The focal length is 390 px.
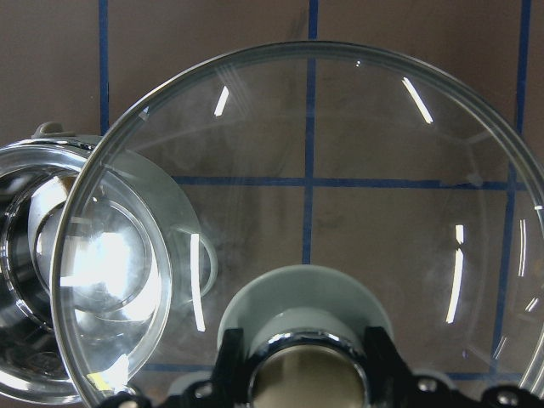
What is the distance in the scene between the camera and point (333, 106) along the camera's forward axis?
38.8 centimetres

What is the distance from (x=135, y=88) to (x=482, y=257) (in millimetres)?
448

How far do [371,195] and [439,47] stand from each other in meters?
0.182

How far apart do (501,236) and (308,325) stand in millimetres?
390

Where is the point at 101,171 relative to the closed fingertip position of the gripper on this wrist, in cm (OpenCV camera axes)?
(-9.4, -7.4, 2.6)

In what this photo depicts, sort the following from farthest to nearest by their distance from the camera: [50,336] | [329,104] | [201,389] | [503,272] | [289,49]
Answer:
[503,272] > [50,336] > [329,104] > [289,49] > [201,389]

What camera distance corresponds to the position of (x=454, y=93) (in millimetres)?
184

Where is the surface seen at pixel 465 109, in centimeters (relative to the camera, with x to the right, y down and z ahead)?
(8.9, -4.4, 18.5)

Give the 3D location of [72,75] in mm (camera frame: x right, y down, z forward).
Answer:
(-240, -148, 459)

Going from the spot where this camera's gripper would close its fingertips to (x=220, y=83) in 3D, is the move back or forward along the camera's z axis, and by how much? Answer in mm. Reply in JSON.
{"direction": "forward", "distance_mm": 31}

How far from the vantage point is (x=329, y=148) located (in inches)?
17.59

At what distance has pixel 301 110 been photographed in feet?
1.315

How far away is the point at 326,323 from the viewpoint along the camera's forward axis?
0.143 metres

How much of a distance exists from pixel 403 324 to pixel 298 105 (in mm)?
288

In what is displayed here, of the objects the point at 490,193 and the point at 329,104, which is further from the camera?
the point at 490,193

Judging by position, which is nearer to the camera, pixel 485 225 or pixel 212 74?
pixel 212 74

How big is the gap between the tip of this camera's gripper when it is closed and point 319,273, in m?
0.031

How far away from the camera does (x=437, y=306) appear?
46.9cm

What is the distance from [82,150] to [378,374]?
0.315 meters

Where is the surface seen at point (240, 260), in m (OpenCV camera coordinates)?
(-0.041, 0.066, 0.439)

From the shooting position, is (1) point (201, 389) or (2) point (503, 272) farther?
(2) point (503, 272)

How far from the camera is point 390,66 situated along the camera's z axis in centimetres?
18.5

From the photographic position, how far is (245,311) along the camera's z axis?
0.156 meters

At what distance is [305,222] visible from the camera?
0.465 meters

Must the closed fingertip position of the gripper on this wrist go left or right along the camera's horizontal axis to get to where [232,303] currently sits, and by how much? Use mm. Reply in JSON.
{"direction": "left", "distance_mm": 29}

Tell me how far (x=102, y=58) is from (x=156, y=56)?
64mm

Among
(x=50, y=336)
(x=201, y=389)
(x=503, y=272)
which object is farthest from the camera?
(x=503, y=272)
